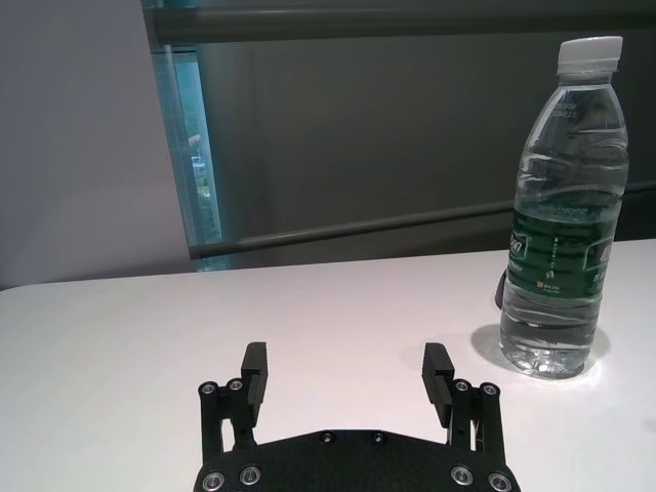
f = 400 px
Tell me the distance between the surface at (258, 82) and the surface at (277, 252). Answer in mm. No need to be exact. approx. 381 millimetres
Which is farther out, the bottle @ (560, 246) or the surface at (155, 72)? the surface at (155, 72)
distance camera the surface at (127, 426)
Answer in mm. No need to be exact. approx. 273 millimetres
